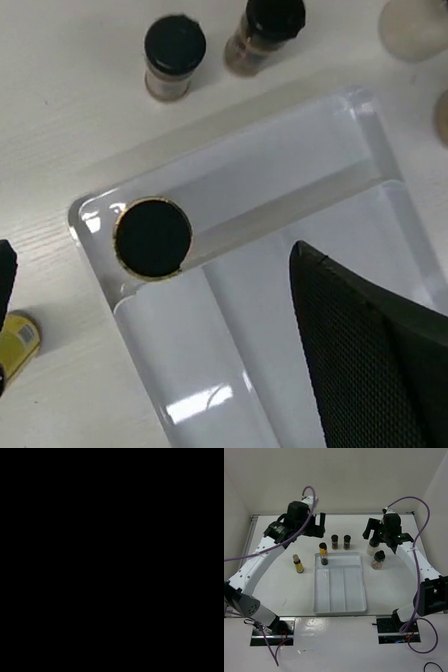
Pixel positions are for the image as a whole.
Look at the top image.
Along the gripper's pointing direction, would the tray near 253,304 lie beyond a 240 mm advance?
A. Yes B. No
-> B
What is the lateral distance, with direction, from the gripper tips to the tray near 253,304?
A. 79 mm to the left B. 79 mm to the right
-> B
